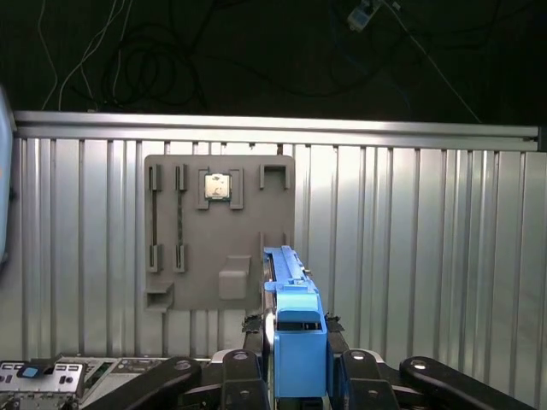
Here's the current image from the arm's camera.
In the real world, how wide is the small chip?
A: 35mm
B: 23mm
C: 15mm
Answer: A: 35mm
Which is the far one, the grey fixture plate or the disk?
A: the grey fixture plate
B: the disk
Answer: A: the grey fixture plate
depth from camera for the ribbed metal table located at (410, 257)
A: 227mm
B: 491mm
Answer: B: 491mm
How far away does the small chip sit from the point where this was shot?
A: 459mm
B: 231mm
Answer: A: 459mm
